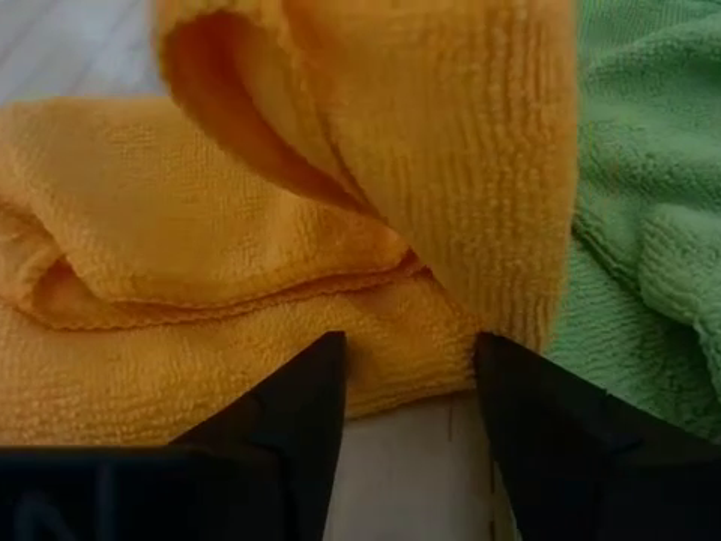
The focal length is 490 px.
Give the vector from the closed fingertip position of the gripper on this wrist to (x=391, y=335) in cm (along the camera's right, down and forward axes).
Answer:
(-0.7, -0.5, 0.0)

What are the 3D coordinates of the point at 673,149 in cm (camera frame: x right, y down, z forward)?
(8.7, -3.4, 13.2)

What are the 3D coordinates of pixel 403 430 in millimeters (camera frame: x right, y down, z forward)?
(10, 36, 109)

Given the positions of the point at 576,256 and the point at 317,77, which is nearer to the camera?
the point at 317,77

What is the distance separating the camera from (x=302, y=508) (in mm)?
67

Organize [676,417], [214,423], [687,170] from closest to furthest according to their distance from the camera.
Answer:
[214,423] → [676,417] → [687,170]

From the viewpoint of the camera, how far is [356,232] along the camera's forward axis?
11.2cm

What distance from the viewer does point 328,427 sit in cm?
8.3

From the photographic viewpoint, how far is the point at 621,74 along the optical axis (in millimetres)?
146

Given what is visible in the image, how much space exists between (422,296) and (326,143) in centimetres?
4.4

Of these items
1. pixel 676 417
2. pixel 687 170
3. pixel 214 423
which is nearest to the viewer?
pixel 214 423

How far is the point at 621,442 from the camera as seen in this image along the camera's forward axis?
0.059 meters

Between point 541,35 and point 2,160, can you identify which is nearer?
point 541,35

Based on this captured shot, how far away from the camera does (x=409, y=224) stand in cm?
8.8

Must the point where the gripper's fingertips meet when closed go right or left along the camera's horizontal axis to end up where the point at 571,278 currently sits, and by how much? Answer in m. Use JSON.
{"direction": "right", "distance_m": 0.041}

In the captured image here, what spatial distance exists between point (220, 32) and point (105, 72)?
155mm

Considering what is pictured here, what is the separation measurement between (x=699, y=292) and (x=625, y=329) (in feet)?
0.065

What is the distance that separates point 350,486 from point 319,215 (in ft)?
0.197

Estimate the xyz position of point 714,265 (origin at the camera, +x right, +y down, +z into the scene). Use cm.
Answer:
(7.6, -0.1, 10.1)

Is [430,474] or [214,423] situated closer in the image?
[214,423]

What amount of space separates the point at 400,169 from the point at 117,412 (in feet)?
0.245

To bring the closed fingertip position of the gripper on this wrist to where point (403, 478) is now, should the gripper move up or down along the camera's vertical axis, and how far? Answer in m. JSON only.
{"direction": "down", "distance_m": 0.024}

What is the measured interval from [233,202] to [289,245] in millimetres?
22

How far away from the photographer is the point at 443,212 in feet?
0.275

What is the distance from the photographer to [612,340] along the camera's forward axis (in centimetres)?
11.1

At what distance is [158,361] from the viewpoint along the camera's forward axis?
0.106m

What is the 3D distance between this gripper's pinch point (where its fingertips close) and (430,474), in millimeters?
24
